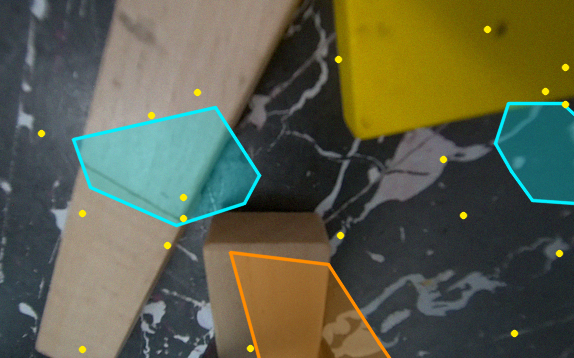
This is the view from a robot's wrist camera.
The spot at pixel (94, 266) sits 7 cm from the camera.
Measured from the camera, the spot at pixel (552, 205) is 7 cm away.
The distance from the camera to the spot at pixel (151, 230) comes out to 6 cm.
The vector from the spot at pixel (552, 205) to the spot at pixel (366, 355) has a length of 7 cm.
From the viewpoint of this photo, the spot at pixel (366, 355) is 9 cm away.
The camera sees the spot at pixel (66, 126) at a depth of 7 cm.
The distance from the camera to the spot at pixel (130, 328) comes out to 8 cm.
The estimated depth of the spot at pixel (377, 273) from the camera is 8 cm.
